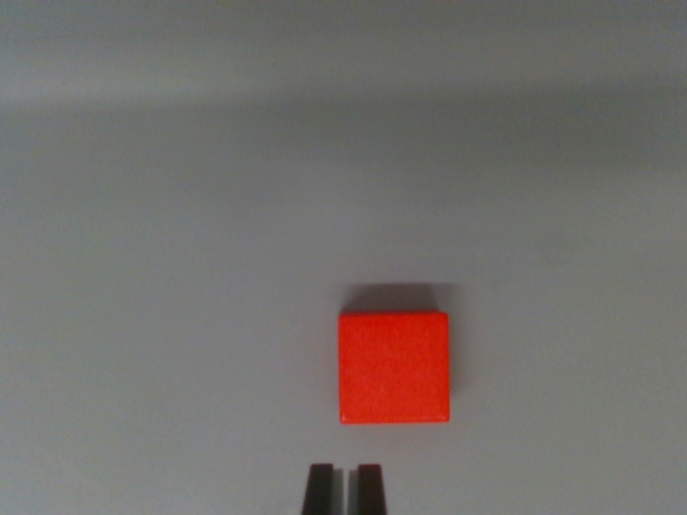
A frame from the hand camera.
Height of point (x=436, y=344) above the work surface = 1.9 cm.
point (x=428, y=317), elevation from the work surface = 1.8 cm.
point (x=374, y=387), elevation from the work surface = 2.0 cm.
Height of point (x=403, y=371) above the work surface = 2.0 cm.
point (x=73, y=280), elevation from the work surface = 0.0 cm.
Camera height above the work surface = 28.2 cm.
